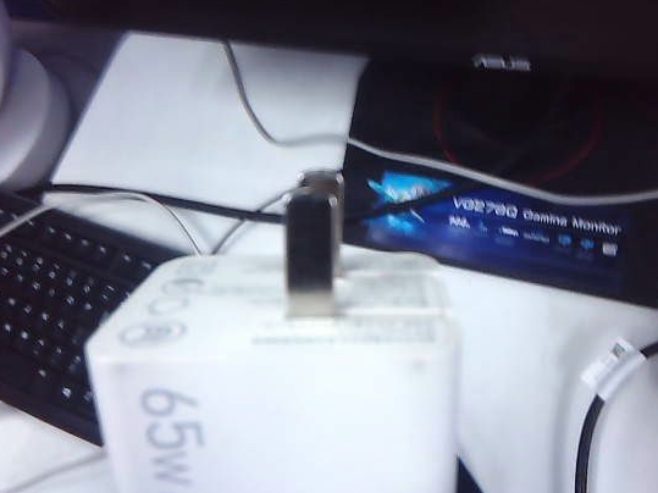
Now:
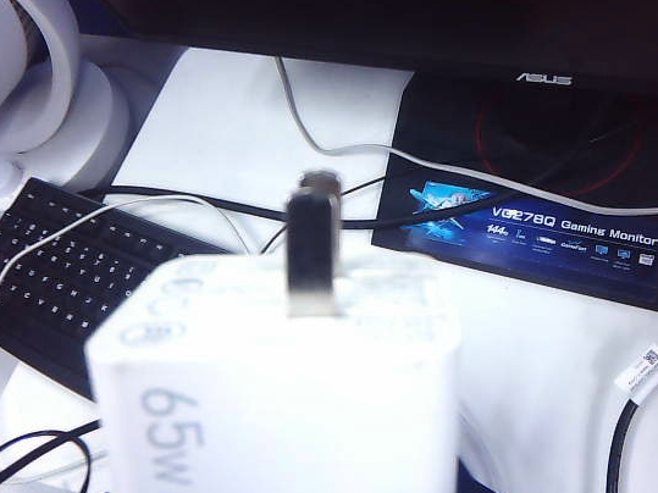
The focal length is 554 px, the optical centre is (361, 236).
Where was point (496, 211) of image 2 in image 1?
[457, 203]
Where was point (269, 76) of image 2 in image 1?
[216, 64]
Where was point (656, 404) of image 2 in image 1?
[623, 399]
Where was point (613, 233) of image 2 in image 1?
[576, 223]
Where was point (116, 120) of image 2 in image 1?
[54, 113]
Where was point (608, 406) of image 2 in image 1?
[575, 403]
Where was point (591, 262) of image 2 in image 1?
[554, 254]
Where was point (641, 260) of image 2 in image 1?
[604, 250]
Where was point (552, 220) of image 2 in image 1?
[514, 211]
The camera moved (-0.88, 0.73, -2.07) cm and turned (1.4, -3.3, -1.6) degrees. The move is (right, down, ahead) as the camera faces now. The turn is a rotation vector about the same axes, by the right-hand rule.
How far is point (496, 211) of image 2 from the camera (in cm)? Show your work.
Match in image 1: (457, 203)
Lens distortion: small
With the camera's turn undone = (457, 203) rotated by (-1.4, 3.3, 1.6) degrees = (491, 219)
Shift in y = 219 - 211 = 8 px, too small to triangulate
Depth by eye ~ 43.7 cm
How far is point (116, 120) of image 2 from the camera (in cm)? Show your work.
Match in image 1: (54, 113)
Lens distortion: small
With the camera's turn undone = (54, 113) rotated by (-1.4, 3.3, 1.6) degrees = (99, 123)
Shift in x = 99 - 116 = -17 px
Pixels from centre = 99 - 361 = -262 px
Depth = (focal length * move right - pixels from centre * move ahead) / shift = (554 * (-0.88) - (-262) * (-2.07)) / (-17) = (-487.52 - 542.34) / (-17) = -1029.86 / (-17) = 60.6 cm
